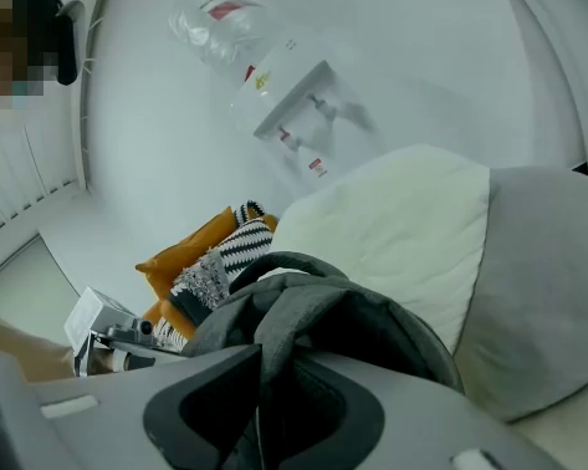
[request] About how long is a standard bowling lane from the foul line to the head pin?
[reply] It is about 18 metres, or 60 feet, long.
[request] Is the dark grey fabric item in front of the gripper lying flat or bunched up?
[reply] Bunched up
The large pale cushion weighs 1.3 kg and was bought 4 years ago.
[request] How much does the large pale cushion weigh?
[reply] 1.3 kg
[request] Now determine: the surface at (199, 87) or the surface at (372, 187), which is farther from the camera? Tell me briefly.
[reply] That would be the surface at (199, 87).
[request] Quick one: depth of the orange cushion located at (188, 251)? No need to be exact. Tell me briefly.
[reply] 65 centimetres or so.
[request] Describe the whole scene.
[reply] A gripper with dark fingertips is in front of a bunched-up dark grey fabric item. Behind it are a large pale cushion, a grey one, and some orange and black-and-white patterned cushions. The walls are white, and the view is tilted.
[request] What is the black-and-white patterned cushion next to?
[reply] It is next to an orange cushion.
